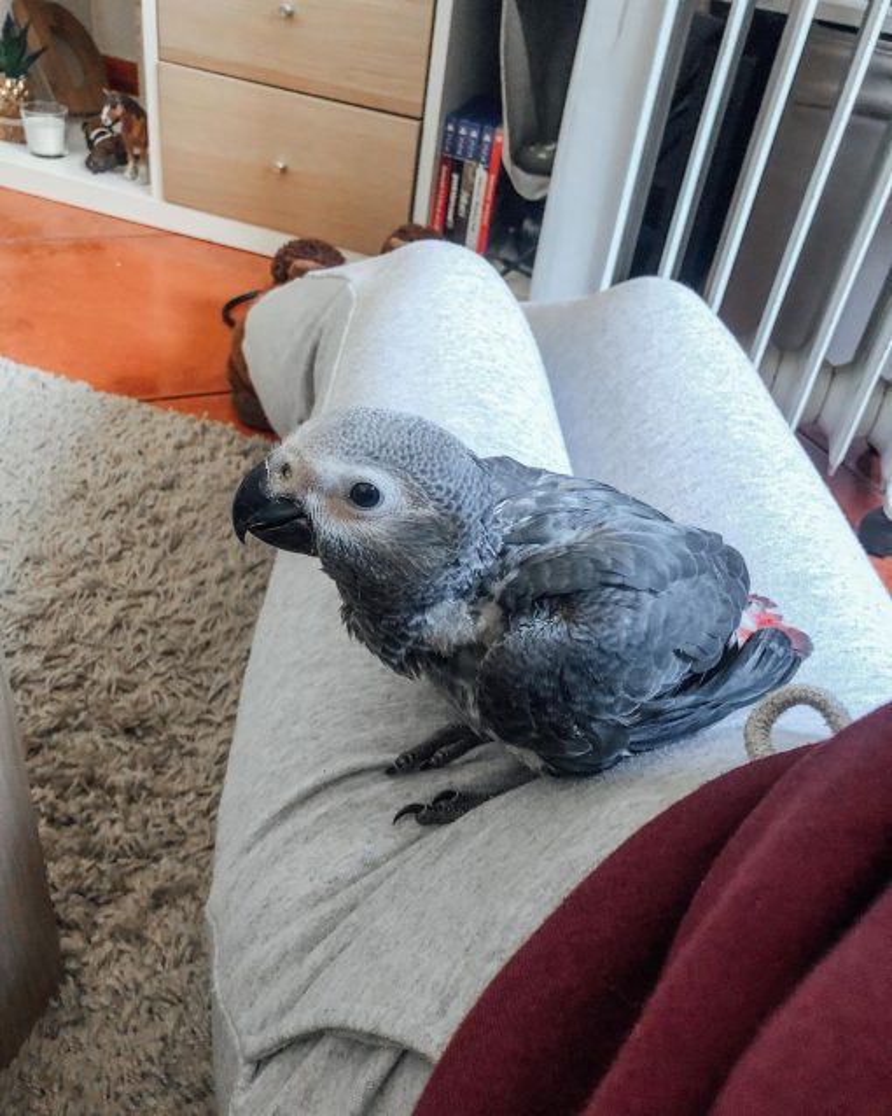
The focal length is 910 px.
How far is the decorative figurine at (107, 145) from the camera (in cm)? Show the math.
Edge pixels: (95, 116), (95, 174)
Real size ≈ 13.4 cm
Size in the image = 174 − 116 = 58 px
Depth = focal length × real size ÷ size in the image = 910 × 13.4 ÷ 58 = 210.2 cm
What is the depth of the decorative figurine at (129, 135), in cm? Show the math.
Edge pixels: (105, 90), (145, 171)
Real size ≈ 20.6 cm
Size in the image = √((145 − 105)² + (171 − 90)²) = 90 px
Depth = focal length × real size ÷ size in the image = 910 × 20.6 ÷ 90 = 208.3 cm
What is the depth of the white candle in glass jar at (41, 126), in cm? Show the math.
Edge pixels: (44, 101), (44, 158)
Real size ≈ 13.1 cm
Size in the image = 158 − 101 = 57 px
Depth = focal length × real size ÷ size in the image = 910 × 13.1 ÷ 57 = 209.1 cm
